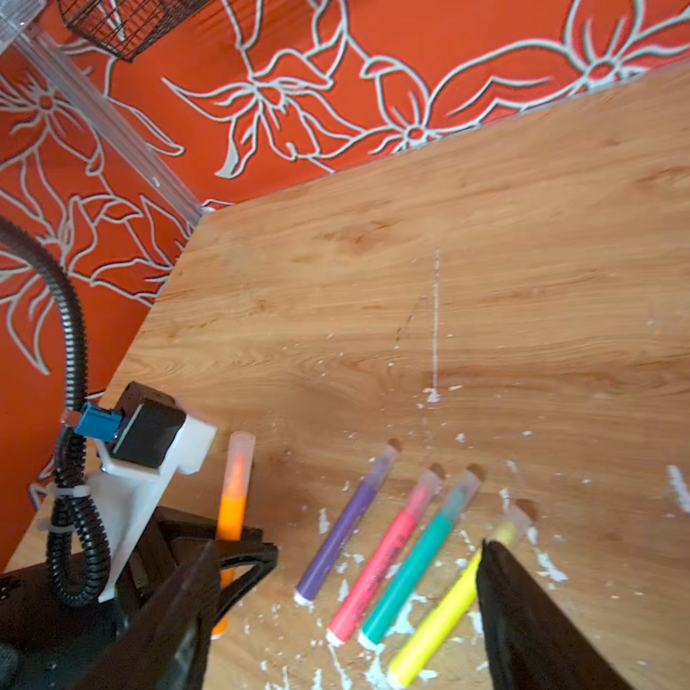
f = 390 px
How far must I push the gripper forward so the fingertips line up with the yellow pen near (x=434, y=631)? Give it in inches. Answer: Still 3.3 in.
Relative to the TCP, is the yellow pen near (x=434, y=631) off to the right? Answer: yep
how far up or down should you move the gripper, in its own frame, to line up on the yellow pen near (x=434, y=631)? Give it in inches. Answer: In gripper coordinates, the vertical correction needed to align with the yellow pen near (x=434, y=631) is 7.2 in down.
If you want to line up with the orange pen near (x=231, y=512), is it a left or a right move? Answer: Left, judging by the image.
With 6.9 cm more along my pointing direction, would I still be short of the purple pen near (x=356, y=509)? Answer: yep
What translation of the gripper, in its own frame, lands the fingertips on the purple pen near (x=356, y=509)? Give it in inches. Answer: It's 0.3 in to the right, 6.8 in down and 6.6 in forward in the gripper's frame.
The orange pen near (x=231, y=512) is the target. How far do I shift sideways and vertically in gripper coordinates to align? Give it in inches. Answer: The in-plane displacement from the gripper axis to the orange pen near (x=231, y=512) amounts to 2.9 in to the left and 4.8 in down.
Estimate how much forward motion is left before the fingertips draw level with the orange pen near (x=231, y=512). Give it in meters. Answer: The orange pen near (x=231, y=512): 0.119 m.
